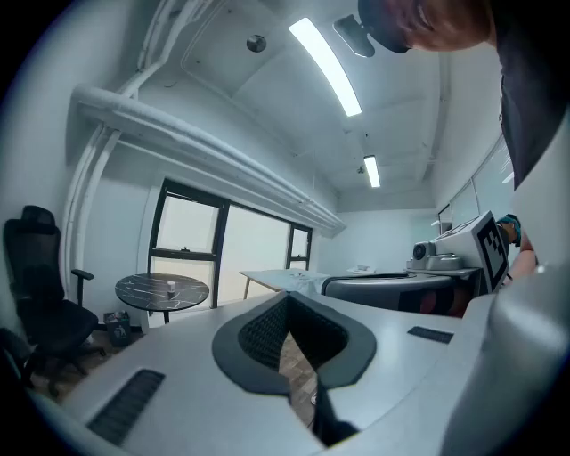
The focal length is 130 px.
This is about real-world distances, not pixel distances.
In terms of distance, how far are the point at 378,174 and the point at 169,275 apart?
3.756 meters

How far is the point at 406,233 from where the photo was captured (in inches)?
116.13

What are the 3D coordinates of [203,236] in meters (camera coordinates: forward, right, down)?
(1.740, -1.177, 0.142)

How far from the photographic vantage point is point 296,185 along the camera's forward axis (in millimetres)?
2663

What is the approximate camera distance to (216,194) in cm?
177.2

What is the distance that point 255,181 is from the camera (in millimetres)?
1687

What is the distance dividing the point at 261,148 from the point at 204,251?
5.901 feet

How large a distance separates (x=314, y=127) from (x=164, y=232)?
9.328 ft

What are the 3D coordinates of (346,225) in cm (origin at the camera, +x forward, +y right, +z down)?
(411.5, 191.8, -2.3)

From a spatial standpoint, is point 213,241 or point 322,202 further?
point 322,202

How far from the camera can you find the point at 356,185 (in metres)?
3.905

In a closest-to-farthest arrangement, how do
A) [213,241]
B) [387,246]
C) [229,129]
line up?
[229,129]
[213,241]
[387,246]

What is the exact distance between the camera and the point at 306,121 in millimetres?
1962

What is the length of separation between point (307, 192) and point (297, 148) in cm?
100.9

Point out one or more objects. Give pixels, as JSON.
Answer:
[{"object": "dark-framed window", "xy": [217, 257]}, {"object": "round dark table", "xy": [163, 289]}]

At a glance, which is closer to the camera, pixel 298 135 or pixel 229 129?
pixel 229 129

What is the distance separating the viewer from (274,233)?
2.834m

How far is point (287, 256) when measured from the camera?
3.105 m
